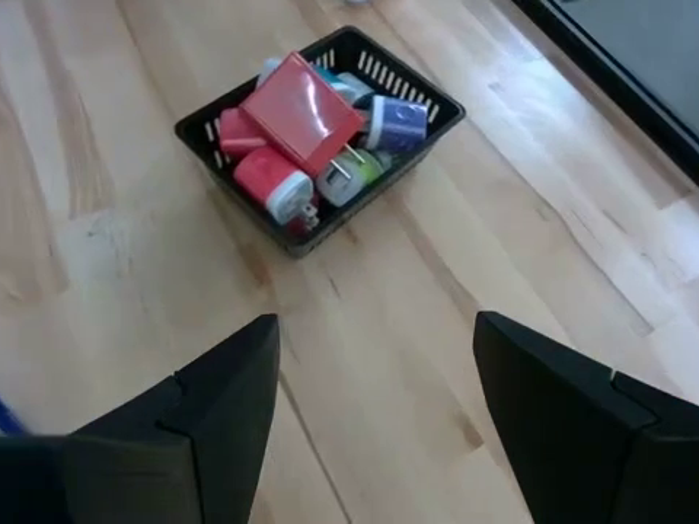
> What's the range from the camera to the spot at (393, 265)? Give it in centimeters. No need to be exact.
32
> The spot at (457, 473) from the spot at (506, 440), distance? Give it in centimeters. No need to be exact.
19
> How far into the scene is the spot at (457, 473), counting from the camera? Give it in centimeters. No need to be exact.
26
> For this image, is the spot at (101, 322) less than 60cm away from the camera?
yep
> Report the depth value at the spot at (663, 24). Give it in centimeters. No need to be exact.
109
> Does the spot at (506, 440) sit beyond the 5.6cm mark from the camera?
yep
